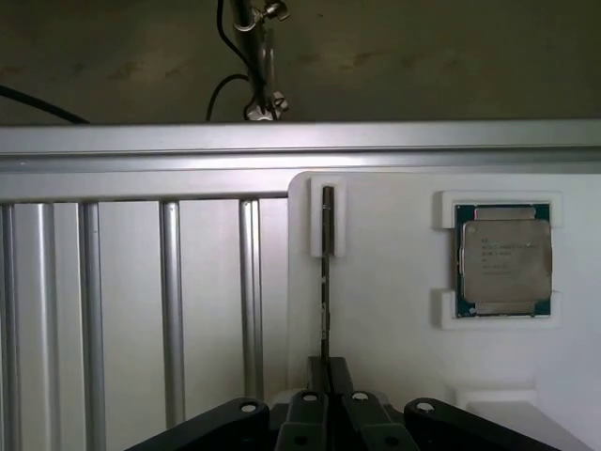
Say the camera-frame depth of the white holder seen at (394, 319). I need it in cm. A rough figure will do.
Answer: Maybe 18 cm.
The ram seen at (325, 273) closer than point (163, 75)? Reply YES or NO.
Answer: YES
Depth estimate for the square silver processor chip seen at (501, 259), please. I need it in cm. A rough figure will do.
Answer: 17 cm, roughly.
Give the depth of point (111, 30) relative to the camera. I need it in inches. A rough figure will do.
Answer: It's about 41 in away.
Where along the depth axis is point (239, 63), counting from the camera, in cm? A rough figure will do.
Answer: About 104 cm from the camera.
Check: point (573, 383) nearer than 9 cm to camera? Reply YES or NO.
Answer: NO
